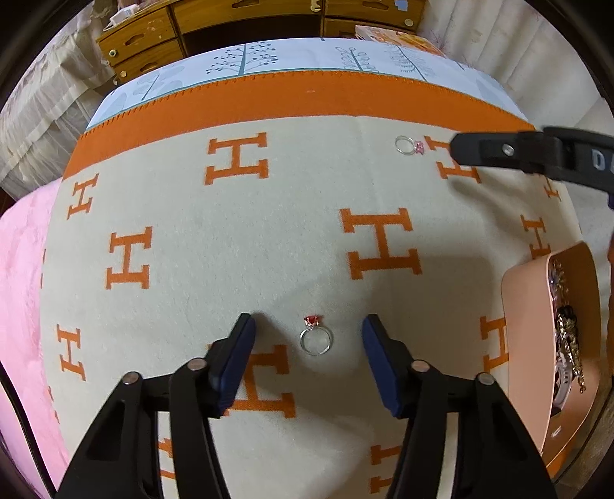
width of the jewelry at x=312, y=321? Tell me briefly.
In reality, the jewelry at x=312, y=321 is 1.7 centimeters wide.
